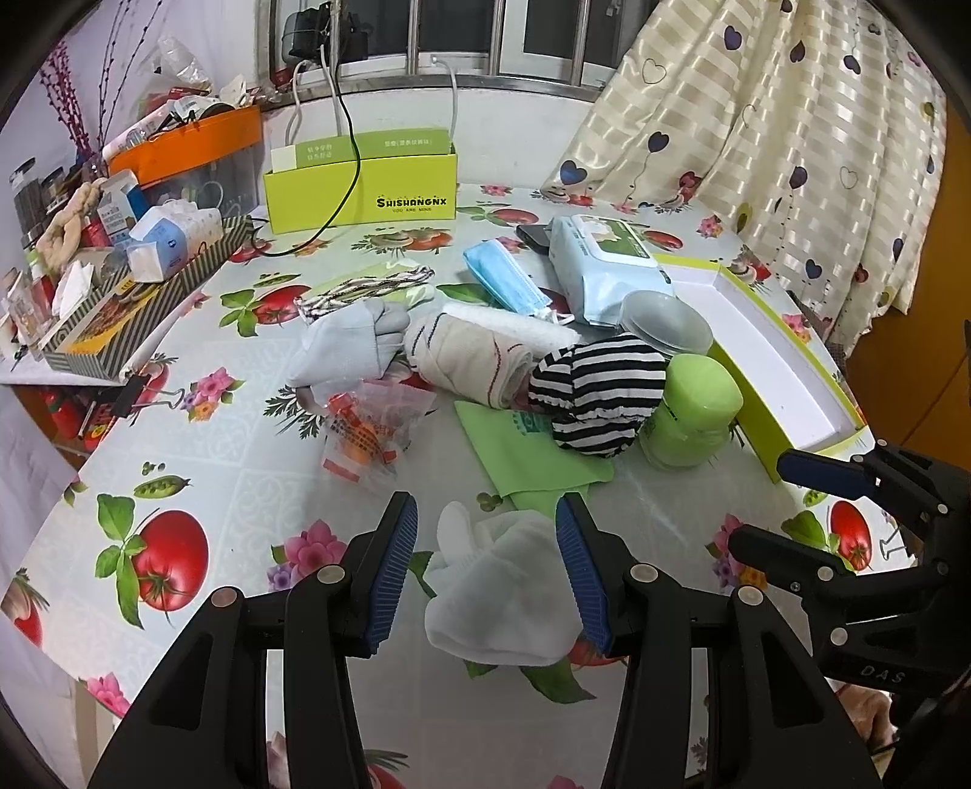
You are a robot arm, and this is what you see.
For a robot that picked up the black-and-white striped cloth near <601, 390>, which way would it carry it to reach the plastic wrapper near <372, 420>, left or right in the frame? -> left
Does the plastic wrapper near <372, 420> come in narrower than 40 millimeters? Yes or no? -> no
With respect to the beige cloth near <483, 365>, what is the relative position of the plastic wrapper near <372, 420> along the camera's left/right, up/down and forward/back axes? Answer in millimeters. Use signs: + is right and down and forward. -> (-62, +31, -14)
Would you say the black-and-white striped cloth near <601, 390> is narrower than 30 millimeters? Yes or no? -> no
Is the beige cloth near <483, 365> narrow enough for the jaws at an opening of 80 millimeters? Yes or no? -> yes
